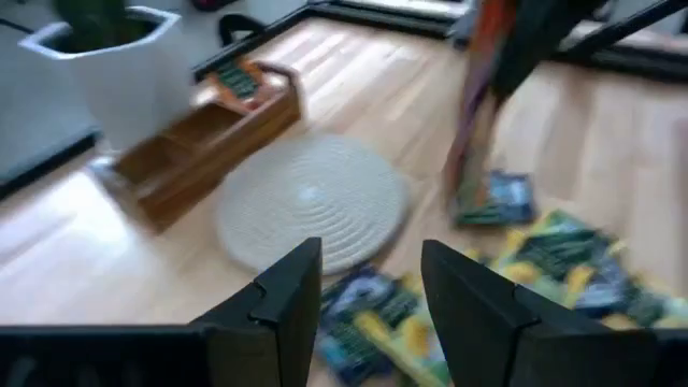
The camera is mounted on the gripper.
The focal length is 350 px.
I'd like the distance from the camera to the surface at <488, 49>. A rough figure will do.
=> Approximately 14 cm.
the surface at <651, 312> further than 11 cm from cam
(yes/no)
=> Yes.
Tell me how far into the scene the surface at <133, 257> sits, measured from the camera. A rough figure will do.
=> 33 cm, roughly.
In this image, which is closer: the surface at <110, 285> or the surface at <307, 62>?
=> The surface at <110, 285> is in front.
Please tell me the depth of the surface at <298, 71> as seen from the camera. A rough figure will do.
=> I'd say 56 cm.
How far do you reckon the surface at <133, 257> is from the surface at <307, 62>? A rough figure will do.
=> 41 cm
